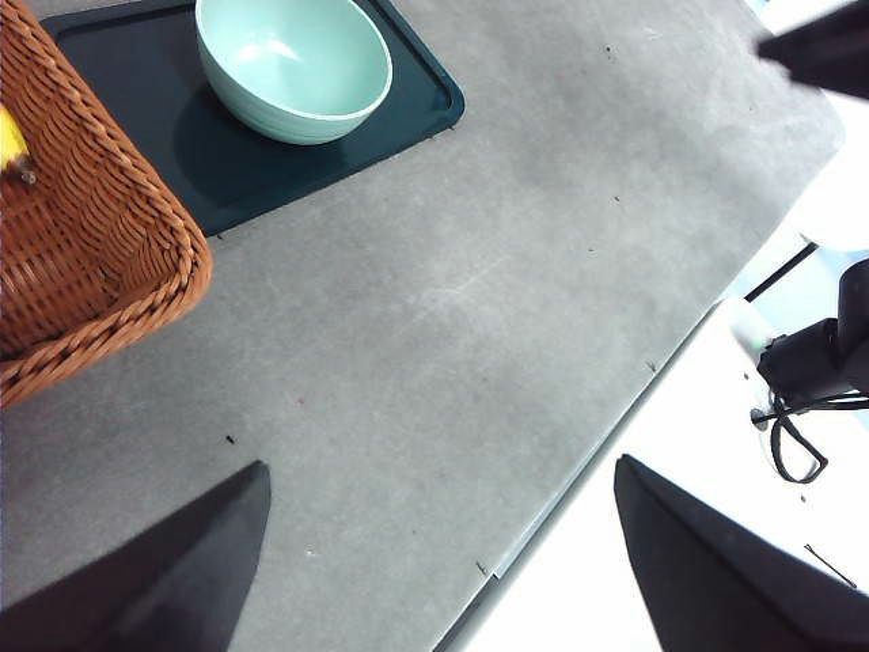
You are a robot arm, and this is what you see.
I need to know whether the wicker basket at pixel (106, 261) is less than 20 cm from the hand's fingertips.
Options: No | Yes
No
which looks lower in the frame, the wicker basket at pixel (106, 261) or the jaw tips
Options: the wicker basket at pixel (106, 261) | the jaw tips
the jaw tips
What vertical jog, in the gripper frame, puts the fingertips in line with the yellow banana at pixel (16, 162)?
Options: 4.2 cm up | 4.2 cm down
4.2 cm up
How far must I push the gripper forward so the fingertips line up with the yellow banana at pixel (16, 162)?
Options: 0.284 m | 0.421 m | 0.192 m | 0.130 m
0.192 m
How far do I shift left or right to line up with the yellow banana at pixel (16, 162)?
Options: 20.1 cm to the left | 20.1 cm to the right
20.1 cm to the left
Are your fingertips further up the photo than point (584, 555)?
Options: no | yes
yes
